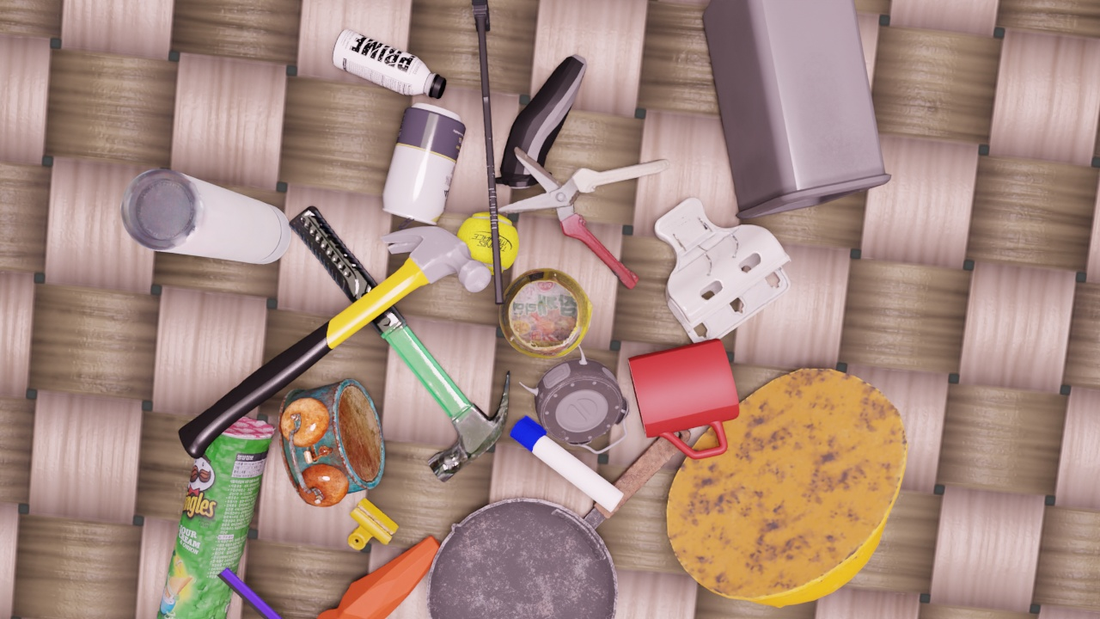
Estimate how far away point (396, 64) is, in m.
0.800
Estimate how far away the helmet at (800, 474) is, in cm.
79.6
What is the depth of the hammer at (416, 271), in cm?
76.3
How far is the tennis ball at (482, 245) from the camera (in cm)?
82.0
